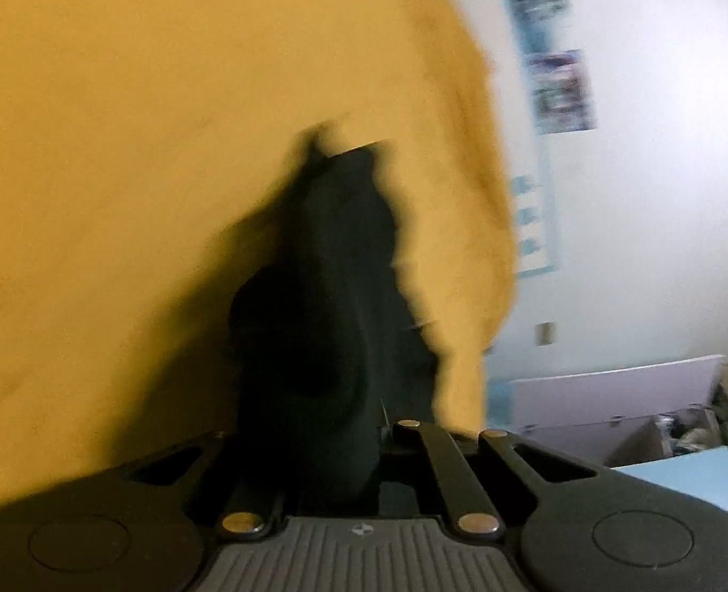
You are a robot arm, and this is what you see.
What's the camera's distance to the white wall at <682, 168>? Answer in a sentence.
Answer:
The camera is 1.58m from the white wall at <682, 168>.
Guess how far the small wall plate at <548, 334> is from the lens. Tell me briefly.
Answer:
About 2.28m.
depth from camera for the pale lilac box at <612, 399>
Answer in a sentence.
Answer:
I'd estimate 1.90m.
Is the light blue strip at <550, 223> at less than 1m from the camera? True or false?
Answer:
false
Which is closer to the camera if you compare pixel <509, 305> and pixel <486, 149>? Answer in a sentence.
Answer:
Pretty sure it's pixel <486, 149>.
